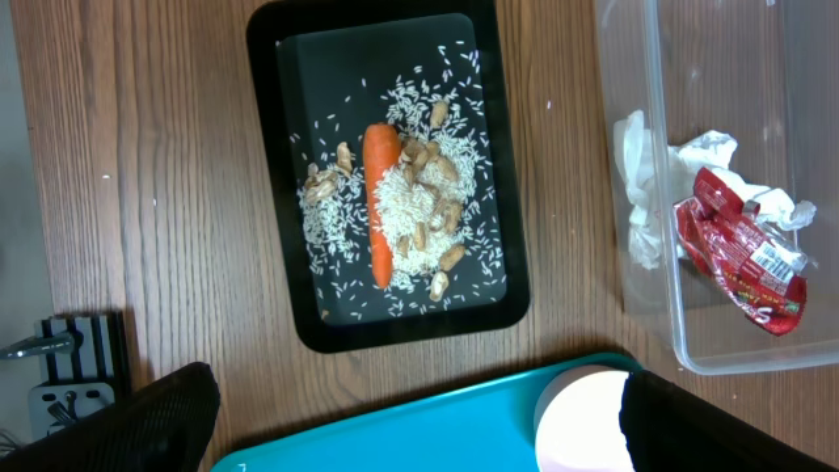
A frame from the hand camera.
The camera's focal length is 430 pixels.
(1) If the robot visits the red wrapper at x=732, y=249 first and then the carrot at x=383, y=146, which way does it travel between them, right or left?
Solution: left
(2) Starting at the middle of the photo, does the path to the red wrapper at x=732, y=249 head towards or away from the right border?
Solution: towards
